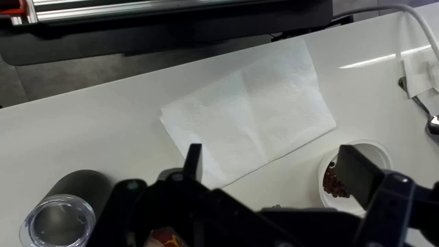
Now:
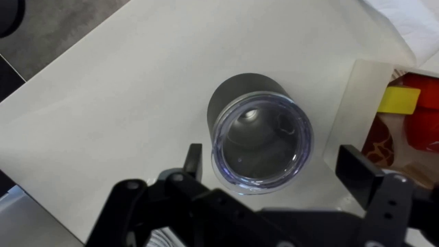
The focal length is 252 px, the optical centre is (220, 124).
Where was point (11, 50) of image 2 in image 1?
out of view
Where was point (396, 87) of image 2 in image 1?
hidden
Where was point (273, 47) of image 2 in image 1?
[121, 156]
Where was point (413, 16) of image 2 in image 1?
[205, 164]
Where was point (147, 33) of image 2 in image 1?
[37, 123]
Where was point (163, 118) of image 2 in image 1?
[29, 180]
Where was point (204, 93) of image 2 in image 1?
[66, 171]
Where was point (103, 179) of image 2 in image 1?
out of view
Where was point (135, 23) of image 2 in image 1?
[30, 115]
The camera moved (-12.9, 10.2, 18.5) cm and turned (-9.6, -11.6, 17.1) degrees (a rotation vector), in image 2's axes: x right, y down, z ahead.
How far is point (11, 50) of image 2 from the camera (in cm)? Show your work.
Match in image 1: out of view, so can't triangulate
Depth ≈ 112.9 cm
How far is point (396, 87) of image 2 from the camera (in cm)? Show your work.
Match in image 1: hidden, so can't triangulate
Depth ≈ 26.8 cm
